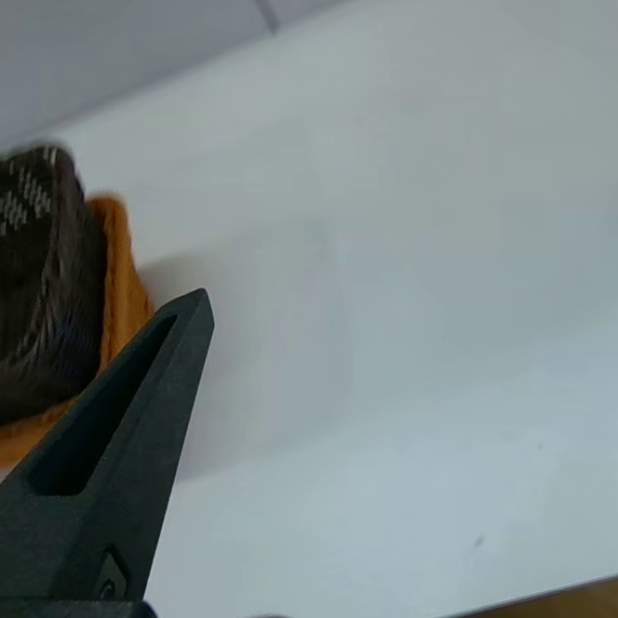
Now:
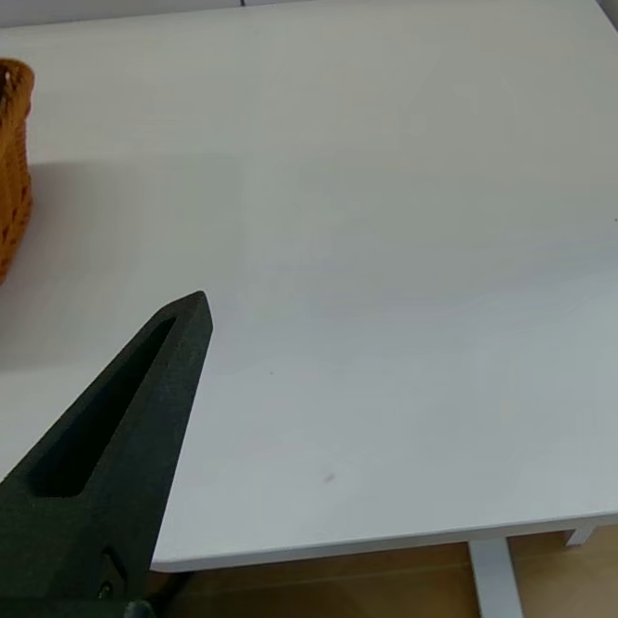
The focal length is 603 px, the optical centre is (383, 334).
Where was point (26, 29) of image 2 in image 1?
[83, 119]
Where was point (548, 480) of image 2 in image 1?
out of view
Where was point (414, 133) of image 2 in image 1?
[477, 144]
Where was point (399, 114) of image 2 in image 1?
[456, 123]
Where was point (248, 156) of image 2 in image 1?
[324, 214]
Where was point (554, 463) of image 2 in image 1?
out of view
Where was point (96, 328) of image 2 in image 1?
[248, 430]
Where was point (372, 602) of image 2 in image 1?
hidden
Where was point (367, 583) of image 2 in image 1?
hidden
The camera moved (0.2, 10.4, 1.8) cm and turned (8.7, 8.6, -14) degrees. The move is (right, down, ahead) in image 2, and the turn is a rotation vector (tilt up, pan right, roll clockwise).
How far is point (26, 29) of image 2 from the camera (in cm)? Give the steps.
Same point in image 1: (83, 119)
Lens distortion: small
Without the rotation = (83, 119) rotated by (-8.7, -8.6, 14) degrees = (35, 126)
Shift in y = 126 - 29 = 97 px
Pixels from centre = 126 - 334 = -208 px
Depth = (focal length * move down - pixels from centre * move ahead) / shift = (603 * 10.4 - (-208) * 1.8) / 97 = (6271.2 - (-374.4)) / 97 = 6645.6 / 97 = 68.5 cm
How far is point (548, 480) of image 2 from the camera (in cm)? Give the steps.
Same point in image 1: out of view, so can't triangulate
Depth: about 30.9 cm
